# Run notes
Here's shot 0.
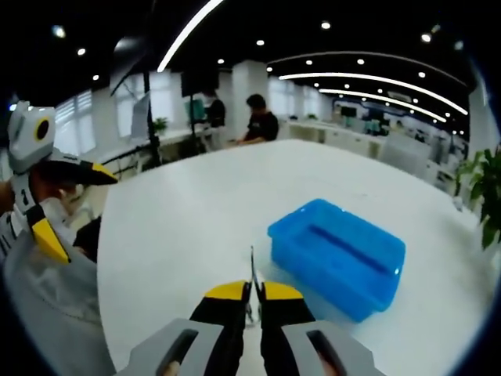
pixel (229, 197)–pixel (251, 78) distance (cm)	352
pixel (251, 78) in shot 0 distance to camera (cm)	283
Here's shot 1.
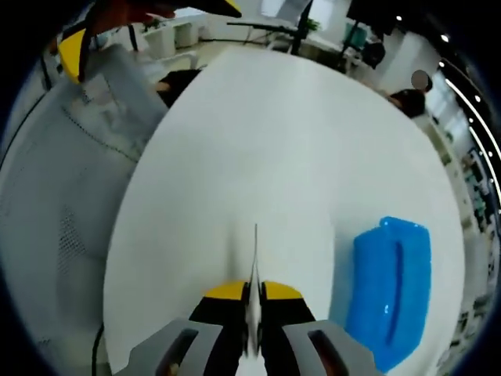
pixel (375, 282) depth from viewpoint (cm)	11
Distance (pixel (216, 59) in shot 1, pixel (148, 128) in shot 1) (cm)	28
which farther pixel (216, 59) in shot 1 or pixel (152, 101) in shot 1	pixel (216, 59) in shot 1
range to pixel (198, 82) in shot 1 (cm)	24
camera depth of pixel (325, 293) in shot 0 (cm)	15
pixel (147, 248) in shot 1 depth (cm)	13
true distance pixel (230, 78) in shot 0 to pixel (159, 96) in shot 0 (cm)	198
